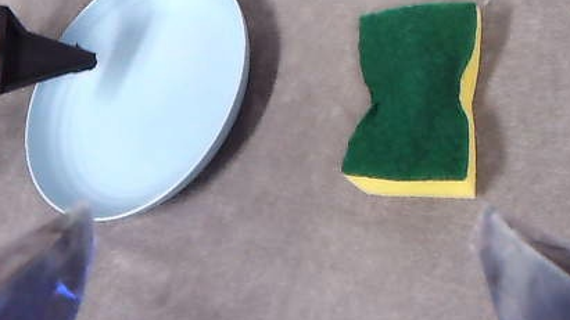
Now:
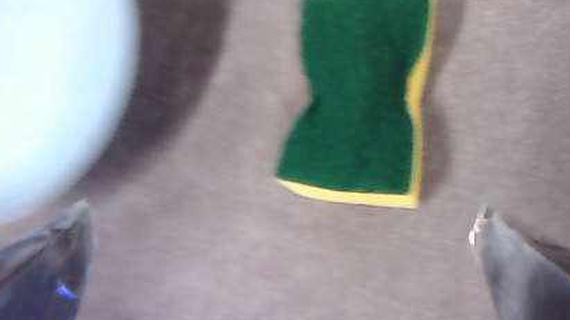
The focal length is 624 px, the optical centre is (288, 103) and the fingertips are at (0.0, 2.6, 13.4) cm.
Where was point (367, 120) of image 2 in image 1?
[423, 116]
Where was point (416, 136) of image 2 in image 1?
[471, 129]
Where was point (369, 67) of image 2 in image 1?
[423, 70]
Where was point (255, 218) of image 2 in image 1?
[326, 218]
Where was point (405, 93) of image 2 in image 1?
[458, 93]
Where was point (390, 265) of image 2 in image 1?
[453, 253]
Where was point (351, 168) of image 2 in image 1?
[410, 158]
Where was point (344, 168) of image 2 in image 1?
[404, 158]
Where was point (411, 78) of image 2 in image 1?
[462, 79]
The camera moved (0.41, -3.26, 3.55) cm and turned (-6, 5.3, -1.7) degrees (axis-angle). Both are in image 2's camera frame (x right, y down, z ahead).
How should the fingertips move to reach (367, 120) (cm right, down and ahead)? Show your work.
Same point in image 1: (423, 116)
Lens distortion: small
With the camera's turn undone = (423, 116) rotated by (6, -5.3, 1.7) degrees = (364, 54)
Parallax in y = 54 - 120 = -66 px
Pixels from centre = 54 - 103 = -49 px
Depth = (focal length * move down - pixels from centre * move ahead) / parallax = (624 * (-3.26) - (-49) * 3.55) / (-66) = (-2034.24 - (-173.95)) / (-66) = -1860.29 / (-66) = 28.2 cm
Right of the camera = (x - centre x) * depth / focal length = (367 - 288) * 28.2 / 624 = 3.6 cm
Down from the camera = (y - centre y) * depth / focal length = (120 - 103) * 28.2 / 624 = 0.8 cm
From the fingertips = (right, down, depth) - fingertips = (3.6, 0.8, 28.2) - (0.0, 2.6, 13.4) = (3.6, -1.8, 14.8) cm
Between the fingers? no
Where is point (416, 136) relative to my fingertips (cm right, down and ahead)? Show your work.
Same point in image 1: (471, 129)
Lens distortion: small
With the camera's turn undone = (471, 129) rotated by (6, -5.3, 1.7) degrees = (410, 68)
Parallax in y = 68 - 136 = -68 px
Pixels from centre = 68 - 103 = -35 px
Depth = (focal length * move down - pixels from centre * move ahead) / parallax = (624 * (-3.26) - (-35) * 3.55) / (-68) = (-2034.24 - (-124.25)) / (-68) = -1909.99 / (-68) = 28.1 cm
Right of the camera = (x - centre x) * depth / focal length = (416 - 288) * 28.1 / 624 = 5.8 cm
Down from the camera = (y - centre y) * depth / focal length = (136 - 103) * 28.1 / 624 = 1.5 cm
From the fingertips = (right, down, depth) - fingertips = (5.8, 1.5, 28.1) - (0.0, 2.6, 13.4) = (5.8, -1.1, 14.7) cm
Between the fingers? no
